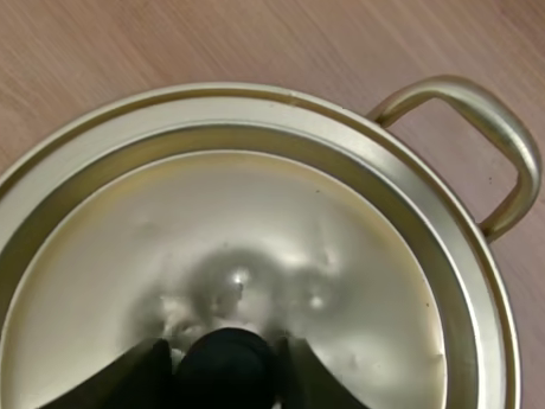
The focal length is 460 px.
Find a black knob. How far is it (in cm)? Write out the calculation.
Location: (225, 388)
Opposite edges: (174, 385), (276, 385)
Size in pixels = 276 - 174 = 102 px
Actual size ≈ 2.5 cm
Depth = focal length · actual size / size in pixels = 460 · 2.5 / 102 = 11.3 cm
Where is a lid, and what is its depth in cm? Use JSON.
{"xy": [279, 230], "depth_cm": 14.3}
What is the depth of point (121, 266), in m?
0.14
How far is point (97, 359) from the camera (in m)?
0.14
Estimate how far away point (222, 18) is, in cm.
22.1
